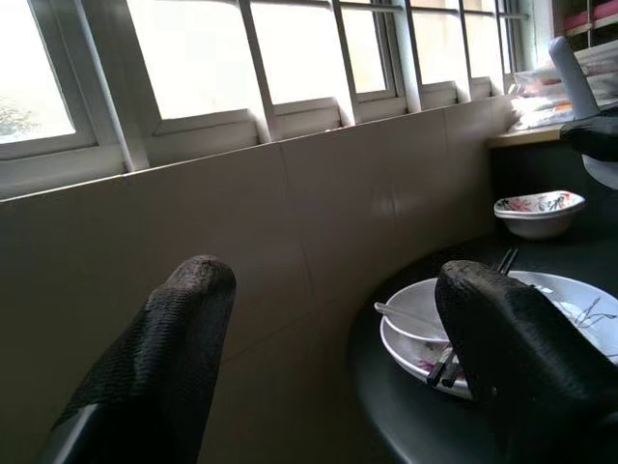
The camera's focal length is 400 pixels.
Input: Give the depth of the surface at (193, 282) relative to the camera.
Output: 0.078 meters
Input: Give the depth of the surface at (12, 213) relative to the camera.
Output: 0.312 meters
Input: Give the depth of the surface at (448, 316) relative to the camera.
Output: 0.097 meters
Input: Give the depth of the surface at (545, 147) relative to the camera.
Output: 0.742 meters
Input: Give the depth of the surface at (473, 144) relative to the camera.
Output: 0.779 meters
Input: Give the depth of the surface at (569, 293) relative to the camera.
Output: 0.382 meters
